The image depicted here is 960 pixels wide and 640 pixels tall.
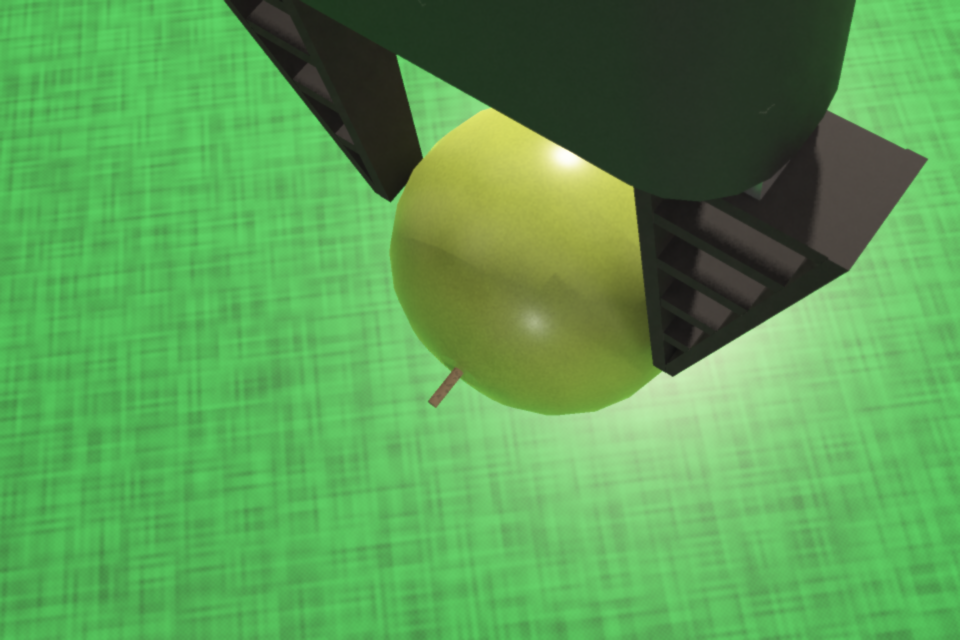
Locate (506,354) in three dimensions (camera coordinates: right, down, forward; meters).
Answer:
(0.006, 0.007, 0.267)

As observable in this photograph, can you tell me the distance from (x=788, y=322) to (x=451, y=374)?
235mm

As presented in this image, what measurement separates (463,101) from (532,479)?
0.176 m

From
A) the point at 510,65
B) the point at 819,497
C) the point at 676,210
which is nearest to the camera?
the point at 510,65

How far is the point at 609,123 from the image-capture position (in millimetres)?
163

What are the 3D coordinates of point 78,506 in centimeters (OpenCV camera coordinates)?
(-14.7, 6.8, 45.2)

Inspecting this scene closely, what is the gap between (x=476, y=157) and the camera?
0.267 m

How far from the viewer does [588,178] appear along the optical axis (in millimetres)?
260

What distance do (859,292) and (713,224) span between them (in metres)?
0.309

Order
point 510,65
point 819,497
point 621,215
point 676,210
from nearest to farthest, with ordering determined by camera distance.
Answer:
point 510,65 < point 676,210 < point 621,215 < point 819,497

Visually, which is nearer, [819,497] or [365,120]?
[365,120]

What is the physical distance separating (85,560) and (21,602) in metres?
0.025

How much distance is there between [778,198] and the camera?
180mm

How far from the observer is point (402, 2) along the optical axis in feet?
0.571

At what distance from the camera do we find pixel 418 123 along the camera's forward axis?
20.89 inches

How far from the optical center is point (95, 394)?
474mm

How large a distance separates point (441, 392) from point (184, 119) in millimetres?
297

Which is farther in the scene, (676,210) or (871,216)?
(676,210)

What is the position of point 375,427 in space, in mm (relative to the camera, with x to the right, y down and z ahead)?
(-39, 40, 464)

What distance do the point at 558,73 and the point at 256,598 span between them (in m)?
0.316

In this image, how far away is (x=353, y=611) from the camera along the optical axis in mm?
432

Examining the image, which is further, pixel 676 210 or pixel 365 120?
pixel 365 120

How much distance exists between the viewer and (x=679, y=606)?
430 millimetres
